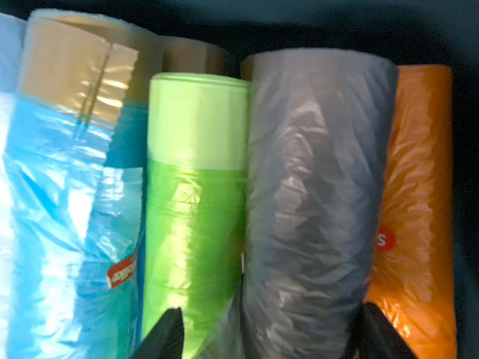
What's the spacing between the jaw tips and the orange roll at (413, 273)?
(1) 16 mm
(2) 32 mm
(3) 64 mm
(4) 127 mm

3

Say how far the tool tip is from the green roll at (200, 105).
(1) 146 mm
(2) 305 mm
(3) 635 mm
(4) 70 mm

4

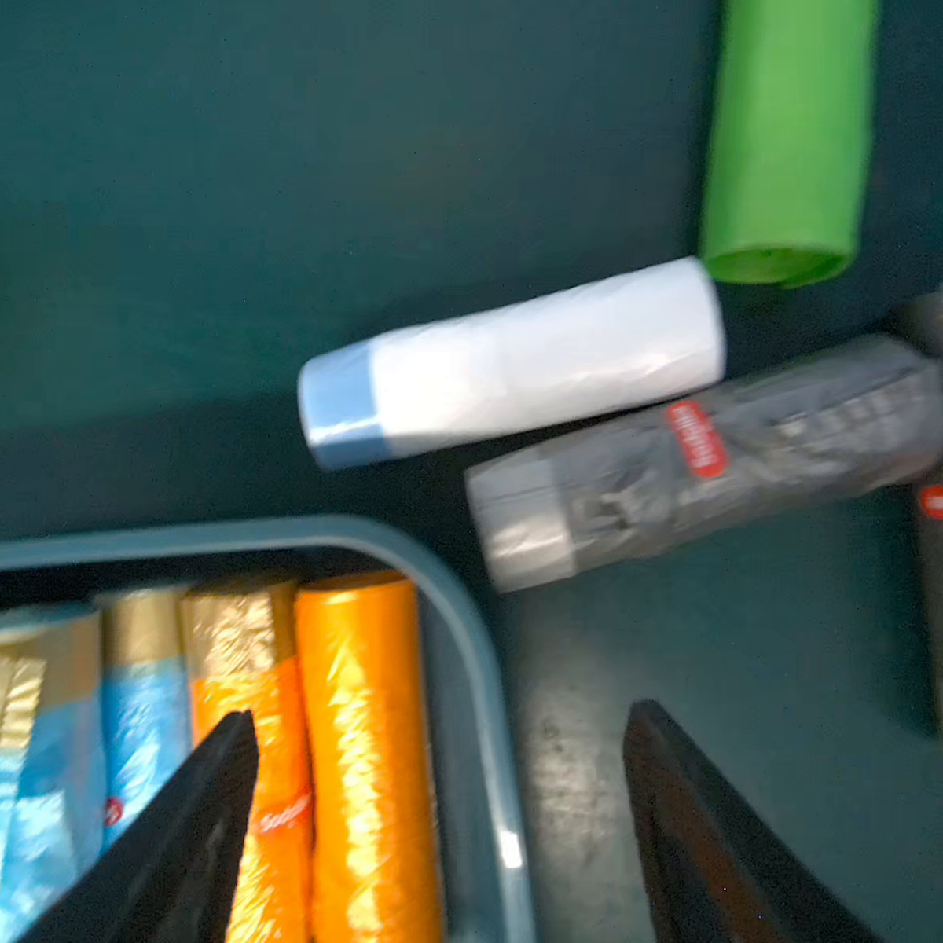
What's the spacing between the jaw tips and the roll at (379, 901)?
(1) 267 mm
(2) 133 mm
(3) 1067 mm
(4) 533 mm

2

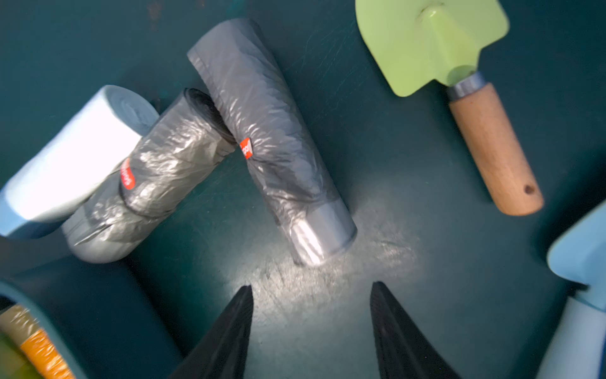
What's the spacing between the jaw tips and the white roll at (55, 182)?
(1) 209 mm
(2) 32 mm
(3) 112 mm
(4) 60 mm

1

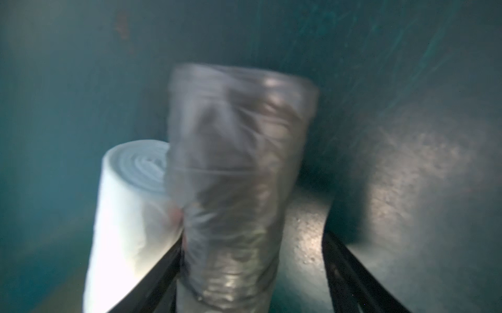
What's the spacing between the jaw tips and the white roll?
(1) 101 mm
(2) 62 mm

2

